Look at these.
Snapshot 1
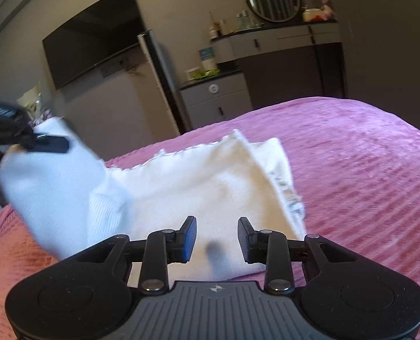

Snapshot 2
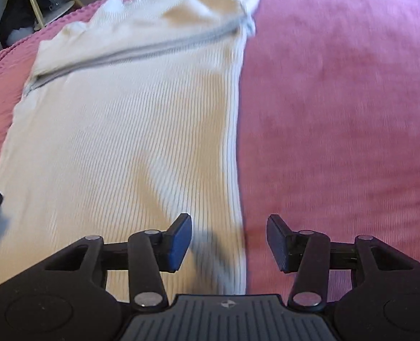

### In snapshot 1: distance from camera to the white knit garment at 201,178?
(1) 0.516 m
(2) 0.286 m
(2) 0.286 m

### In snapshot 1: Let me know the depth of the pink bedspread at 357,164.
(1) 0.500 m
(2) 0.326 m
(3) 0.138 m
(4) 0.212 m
(4) 0.212 m

